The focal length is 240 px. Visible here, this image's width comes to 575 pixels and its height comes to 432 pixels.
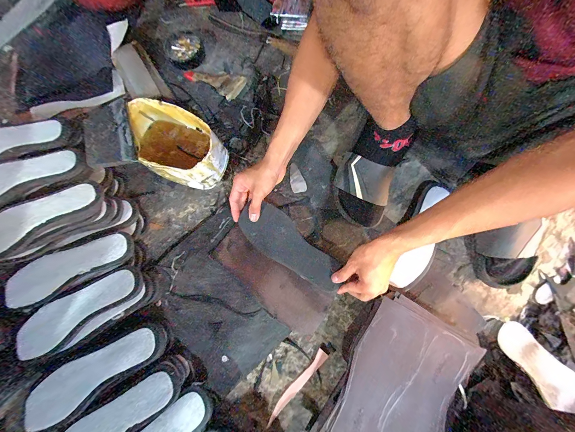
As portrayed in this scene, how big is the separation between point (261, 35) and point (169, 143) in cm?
37.7

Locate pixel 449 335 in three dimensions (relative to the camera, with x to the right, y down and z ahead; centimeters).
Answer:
(26.9, 19.9, 40.3)

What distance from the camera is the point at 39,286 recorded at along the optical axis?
0.46 meters

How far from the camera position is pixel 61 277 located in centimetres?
46.8

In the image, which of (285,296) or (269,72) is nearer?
(285,296)

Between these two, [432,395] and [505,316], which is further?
[505,316]

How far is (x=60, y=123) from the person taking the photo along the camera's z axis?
0.48m

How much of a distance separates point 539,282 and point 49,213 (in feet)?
3.11

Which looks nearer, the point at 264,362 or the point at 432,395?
the point at 432,395

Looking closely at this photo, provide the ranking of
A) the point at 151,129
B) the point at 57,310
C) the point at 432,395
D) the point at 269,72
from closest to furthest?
the point at 432,395 < the point at 57,310 < the point at 151,129 < the point at 269,72

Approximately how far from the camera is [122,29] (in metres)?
0.62

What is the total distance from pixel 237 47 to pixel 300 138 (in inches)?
15.13

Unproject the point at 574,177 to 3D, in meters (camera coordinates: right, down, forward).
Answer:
(0.284, -0.038, 0.240)

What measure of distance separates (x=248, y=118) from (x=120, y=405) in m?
0.60

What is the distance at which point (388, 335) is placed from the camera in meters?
0.41

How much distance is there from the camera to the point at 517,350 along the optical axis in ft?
1.55

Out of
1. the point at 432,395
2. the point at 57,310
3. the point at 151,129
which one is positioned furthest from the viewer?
the point at 151,129

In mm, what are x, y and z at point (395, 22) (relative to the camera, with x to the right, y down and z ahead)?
(83, -148, 186)

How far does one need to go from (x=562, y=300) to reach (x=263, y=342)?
0.60m

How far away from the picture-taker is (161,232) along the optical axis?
552mm

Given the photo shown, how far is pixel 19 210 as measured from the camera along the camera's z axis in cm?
42.9

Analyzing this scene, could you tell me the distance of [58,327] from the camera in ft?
1.43

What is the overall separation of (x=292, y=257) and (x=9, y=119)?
81.9 cm
